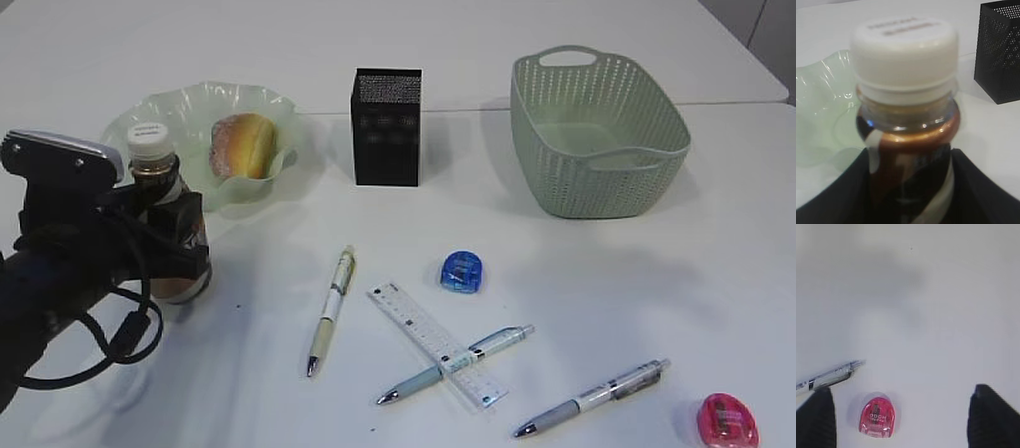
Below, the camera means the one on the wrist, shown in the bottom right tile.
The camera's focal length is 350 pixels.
1. Tell me if the pink sharpener at pixel (877, 415) would slide into a 2 cm opening without touching the sides. Write 1 for yes and 0 for no.
0
2. Where along the depth axis is the pink sharpener at pixel (877, 415), counting from the camera? A rough figure will do.
38 cm
